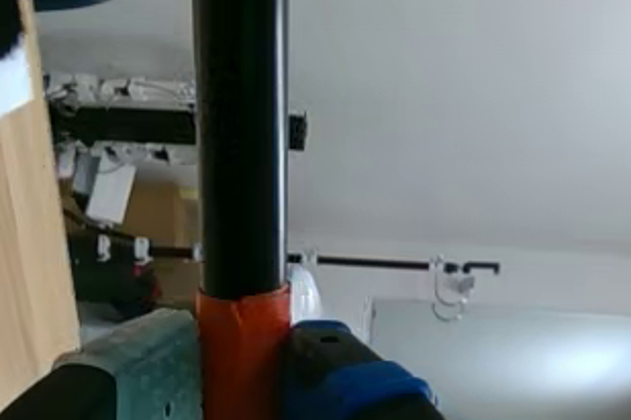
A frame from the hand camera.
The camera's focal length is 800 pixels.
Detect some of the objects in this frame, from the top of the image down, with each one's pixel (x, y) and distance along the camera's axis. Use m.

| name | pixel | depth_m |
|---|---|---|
| white box | [113, 182] | 2.242 |
| cardboard box | [164, 213] | 2.464 |

